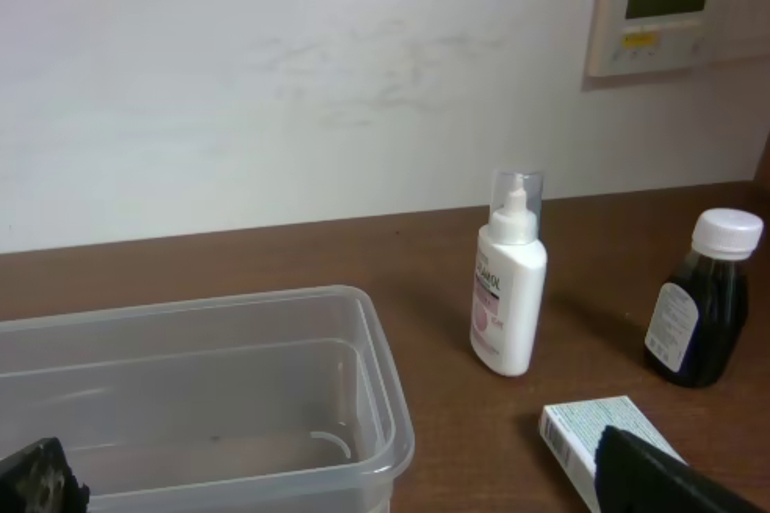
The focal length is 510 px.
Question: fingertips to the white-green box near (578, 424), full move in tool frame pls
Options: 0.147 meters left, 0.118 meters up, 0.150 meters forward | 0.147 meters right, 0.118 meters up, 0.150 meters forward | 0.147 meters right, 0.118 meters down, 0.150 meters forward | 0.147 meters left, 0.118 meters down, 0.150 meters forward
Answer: 0.147 meters right, 0.118 meters down, 0.150 meters forward

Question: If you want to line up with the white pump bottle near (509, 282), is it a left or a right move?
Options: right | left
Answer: right

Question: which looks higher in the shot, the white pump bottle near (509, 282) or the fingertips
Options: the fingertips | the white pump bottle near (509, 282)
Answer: the white pump bottle near (509, 282)

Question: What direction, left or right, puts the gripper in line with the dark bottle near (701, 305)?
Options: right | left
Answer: right

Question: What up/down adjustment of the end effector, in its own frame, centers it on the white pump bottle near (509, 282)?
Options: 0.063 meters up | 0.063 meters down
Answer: 0.063 meters down

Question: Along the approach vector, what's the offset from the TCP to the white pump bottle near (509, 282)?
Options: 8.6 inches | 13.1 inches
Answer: 8.6 inches

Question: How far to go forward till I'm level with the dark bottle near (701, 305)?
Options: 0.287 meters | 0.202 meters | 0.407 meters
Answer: 0.202 meters

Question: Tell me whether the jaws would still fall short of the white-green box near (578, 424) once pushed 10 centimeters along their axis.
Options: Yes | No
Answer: Yes

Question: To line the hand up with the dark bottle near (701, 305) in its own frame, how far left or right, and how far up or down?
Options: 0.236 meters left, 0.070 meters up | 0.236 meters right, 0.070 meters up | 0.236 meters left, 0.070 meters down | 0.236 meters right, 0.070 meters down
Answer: 0.236 meters right, 0.070 meters down

